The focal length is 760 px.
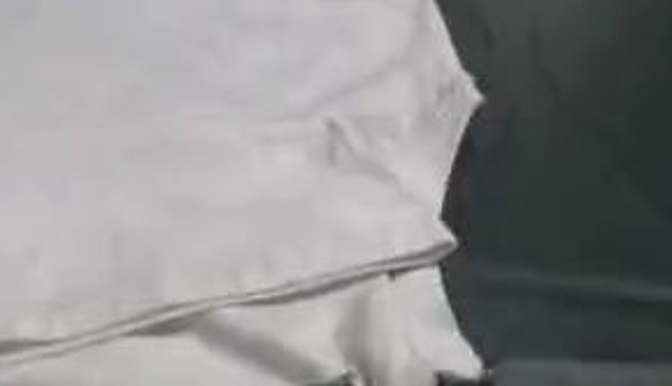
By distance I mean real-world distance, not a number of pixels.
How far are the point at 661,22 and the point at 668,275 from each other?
0.244 m

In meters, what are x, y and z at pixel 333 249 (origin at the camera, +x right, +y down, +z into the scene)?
(0.000, 0.021, 0.285)

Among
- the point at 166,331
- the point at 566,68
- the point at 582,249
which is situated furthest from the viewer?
the point at 566,68

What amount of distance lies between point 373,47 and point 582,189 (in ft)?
0.423

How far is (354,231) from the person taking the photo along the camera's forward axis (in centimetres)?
29.4

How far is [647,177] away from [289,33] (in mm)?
197

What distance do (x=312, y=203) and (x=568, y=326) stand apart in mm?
114

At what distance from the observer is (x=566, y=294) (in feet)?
1.027

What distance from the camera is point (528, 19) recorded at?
0.493m

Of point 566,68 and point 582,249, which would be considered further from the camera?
point 566,68

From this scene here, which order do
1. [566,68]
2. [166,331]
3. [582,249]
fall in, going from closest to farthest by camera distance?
[166,331], [582,249], [566,68]

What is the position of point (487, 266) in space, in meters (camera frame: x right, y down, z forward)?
(0.065, 0.031, 0.320)

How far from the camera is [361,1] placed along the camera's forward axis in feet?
1.418

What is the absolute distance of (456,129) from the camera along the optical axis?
0.376 m

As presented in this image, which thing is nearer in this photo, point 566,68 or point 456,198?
point 456,198

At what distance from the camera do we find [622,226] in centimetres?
34.9

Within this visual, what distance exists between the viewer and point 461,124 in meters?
0.382

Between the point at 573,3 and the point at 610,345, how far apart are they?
0.296 metres

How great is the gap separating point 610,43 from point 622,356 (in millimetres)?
255

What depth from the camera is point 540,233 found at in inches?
13.43

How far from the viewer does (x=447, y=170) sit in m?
0.353

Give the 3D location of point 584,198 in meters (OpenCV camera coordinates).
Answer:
(0.121, 0.003, 0.363)
